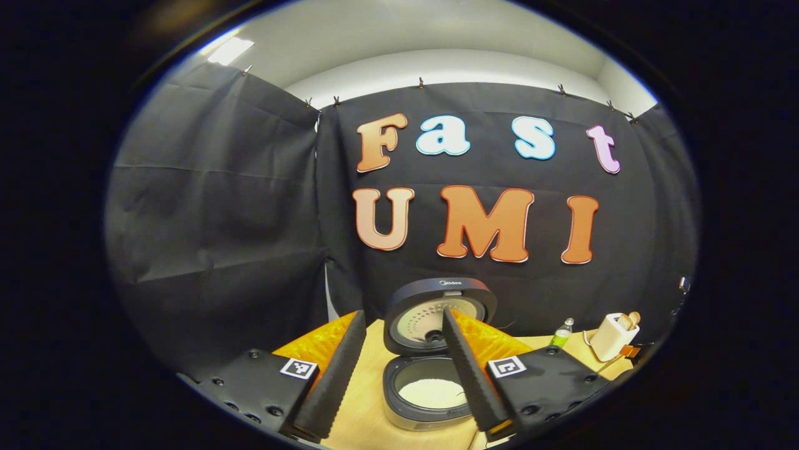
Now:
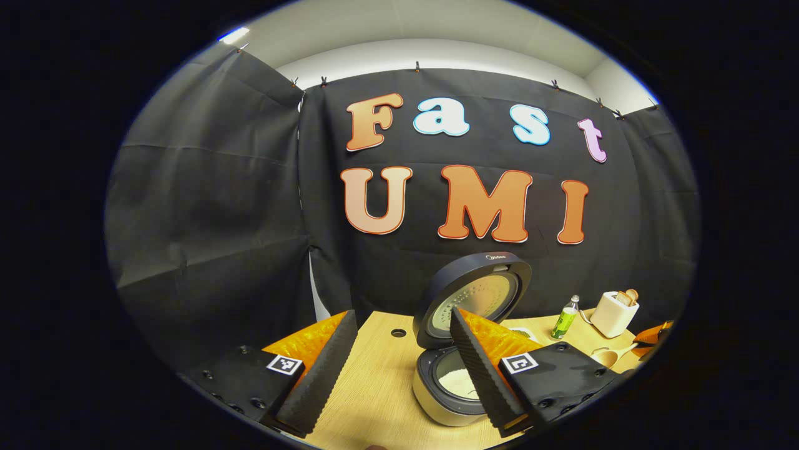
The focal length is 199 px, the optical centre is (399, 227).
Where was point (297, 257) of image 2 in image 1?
[313, 266]
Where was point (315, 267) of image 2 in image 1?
[330, 276]
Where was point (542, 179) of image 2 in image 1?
[546, 196]
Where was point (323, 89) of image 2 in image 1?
[336, 109]
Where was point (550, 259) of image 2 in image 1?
[552, 279]
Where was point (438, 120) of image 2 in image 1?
[440, 139]
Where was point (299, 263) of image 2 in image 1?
[315, 272]
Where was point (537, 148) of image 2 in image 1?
[540, 163]
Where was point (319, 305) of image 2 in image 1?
[331, 311]
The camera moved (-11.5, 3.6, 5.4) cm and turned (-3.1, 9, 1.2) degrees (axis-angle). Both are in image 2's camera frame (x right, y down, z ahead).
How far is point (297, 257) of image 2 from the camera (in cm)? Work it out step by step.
Same point in image 1: (313, 266)
Lens distortion: too large to triangulate
Depth ≈ 84.6 cm
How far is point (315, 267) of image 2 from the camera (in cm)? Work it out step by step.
Same point in image 1: (330, 276)
Lens distortion: too large to triangulate
Depth ≈ 93.9 cm
